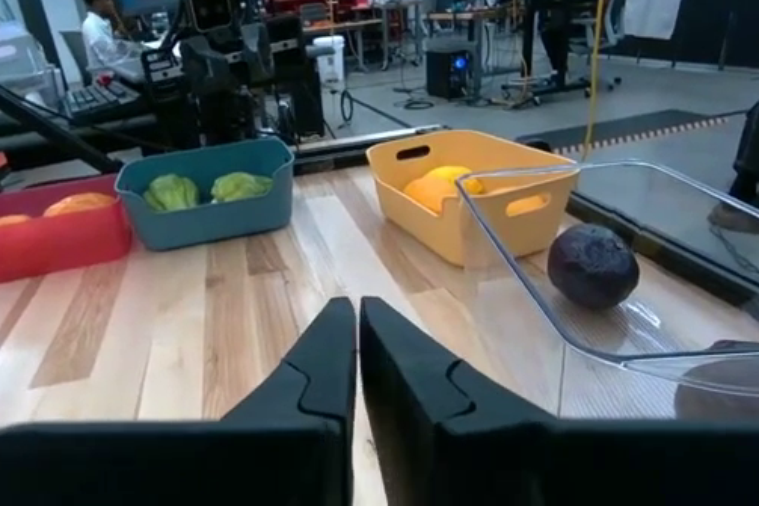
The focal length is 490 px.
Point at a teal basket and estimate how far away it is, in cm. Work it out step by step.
Position in the image: (228, 219)
Edges: (127, 208), (292, 178)
Size in pixels = √((292 - 127)² + (208 - 178)²) = 168 px
Physical size ≈ 18.2 cm
Distance = focal length × physical size / size in pixels = 490 × 18.2 / 168 = 53.1 cm
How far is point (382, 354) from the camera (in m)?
0.081
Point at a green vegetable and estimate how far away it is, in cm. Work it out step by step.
Position in the image: (171, 195)
Edges: (145, 192), (198, 192)
Size in pixels = 198 - 145 = 53 px
Physical size ≈ 6.5 cm
Distance = focal length × physical size / size in pixels = 490 × 6.5 / 53 = 60.1 cm
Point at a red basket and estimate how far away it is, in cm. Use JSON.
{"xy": [39, 246], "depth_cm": 52.6}
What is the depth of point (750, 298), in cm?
36.3
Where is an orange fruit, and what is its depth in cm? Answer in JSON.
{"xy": [429, 189], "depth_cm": 50.9}
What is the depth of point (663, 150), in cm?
310.6
